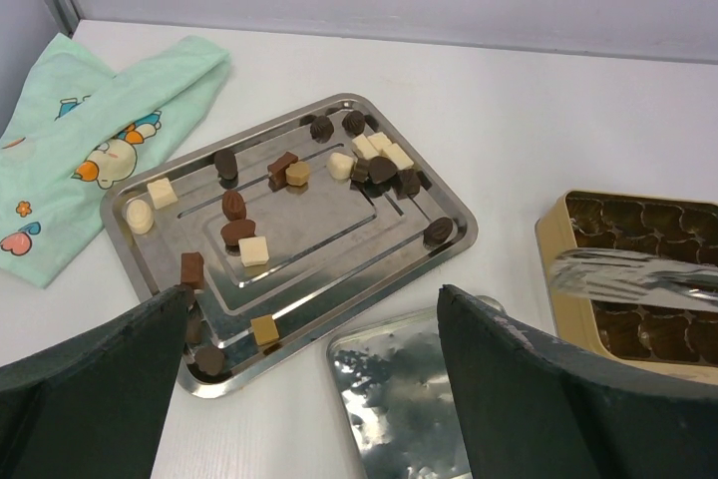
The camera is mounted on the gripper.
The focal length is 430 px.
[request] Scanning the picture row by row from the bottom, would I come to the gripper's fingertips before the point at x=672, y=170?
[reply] yes
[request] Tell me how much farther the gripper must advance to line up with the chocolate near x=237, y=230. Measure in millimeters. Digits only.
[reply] 210
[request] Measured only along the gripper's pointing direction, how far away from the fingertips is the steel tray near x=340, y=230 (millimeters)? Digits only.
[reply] 226
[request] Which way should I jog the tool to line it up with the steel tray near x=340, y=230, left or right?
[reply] right
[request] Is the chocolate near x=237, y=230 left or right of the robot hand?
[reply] left
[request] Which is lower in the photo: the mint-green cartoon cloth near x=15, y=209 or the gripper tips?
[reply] the gripper tips
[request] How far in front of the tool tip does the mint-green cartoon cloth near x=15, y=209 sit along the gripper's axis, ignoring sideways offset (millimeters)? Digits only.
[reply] 215
